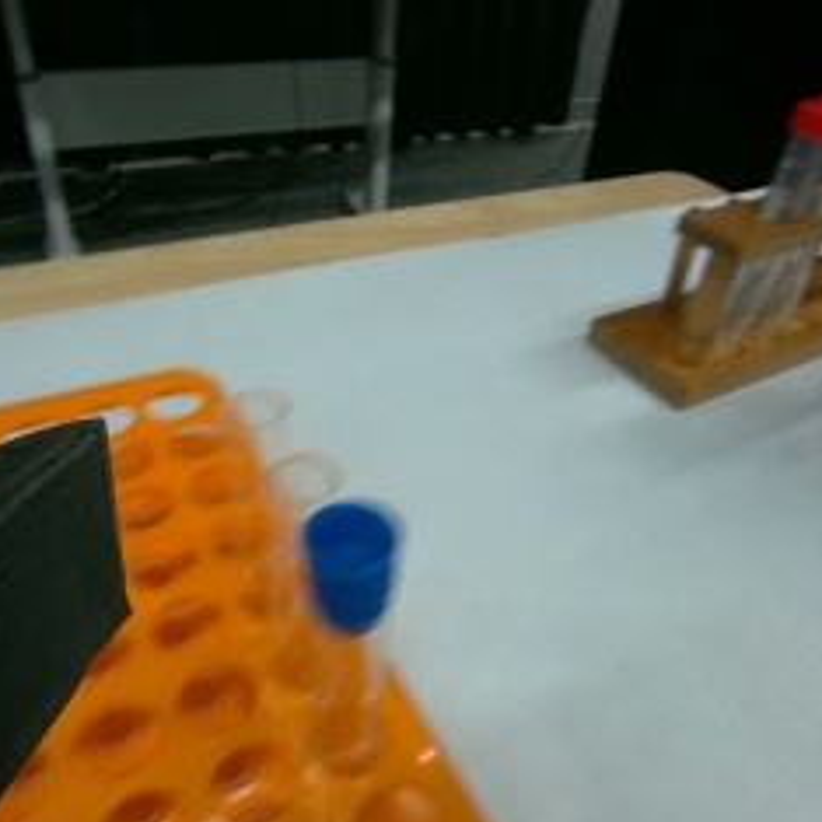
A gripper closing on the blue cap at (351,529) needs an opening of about 0.5 in.
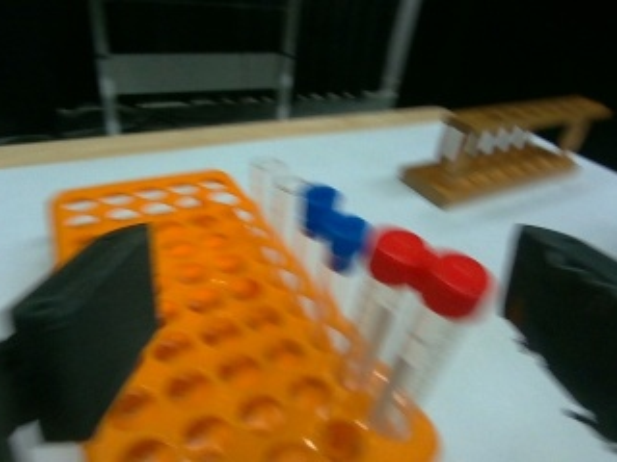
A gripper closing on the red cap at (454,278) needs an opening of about 0.8 in.
